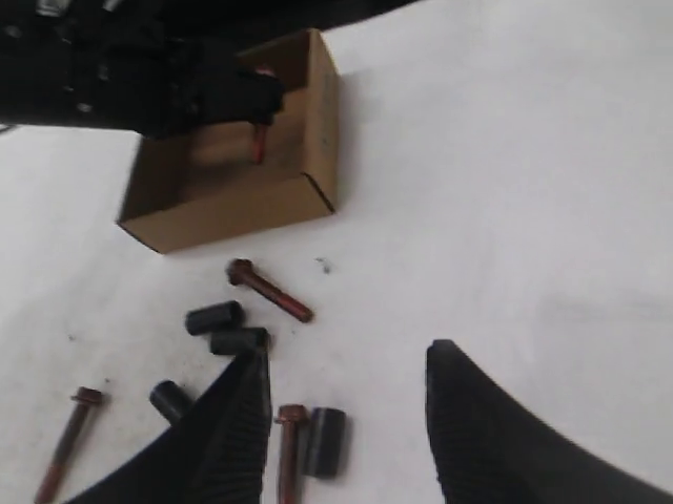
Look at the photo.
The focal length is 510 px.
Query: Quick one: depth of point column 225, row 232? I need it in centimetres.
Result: Maybe 36.4cm.
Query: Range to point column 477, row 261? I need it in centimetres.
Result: 29.3cm.
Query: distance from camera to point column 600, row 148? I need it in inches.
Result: About 11.9in.
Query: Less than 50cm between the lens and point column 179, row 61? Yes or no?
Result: Yes
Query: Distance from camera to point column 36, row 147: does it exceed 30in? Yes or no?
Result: No
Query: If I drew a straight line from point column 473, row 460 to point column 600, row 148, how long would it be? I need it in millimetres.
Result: Straight line: 268mm.
